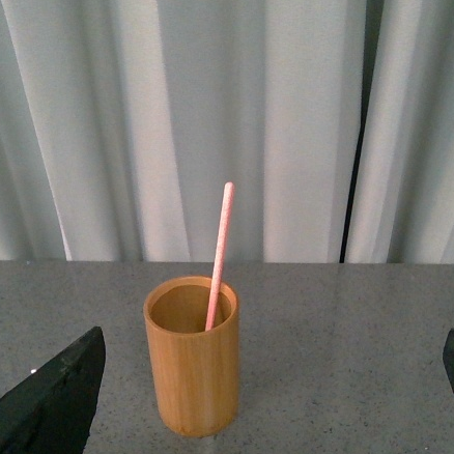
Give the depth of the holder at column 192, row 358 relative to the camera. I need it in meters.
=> Roughly 0.329 meters
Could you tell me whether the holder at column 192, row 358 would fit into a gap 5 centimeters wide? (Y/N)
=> N
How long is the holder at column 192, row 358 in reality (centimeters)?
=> Roughly 14.7 centimeters
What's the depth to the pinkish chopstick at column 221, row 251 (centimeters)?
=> Roughly 36.8 centimeters
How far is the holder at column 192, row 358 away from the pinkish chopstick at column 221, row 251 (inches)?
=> Roughly 3.8 inches
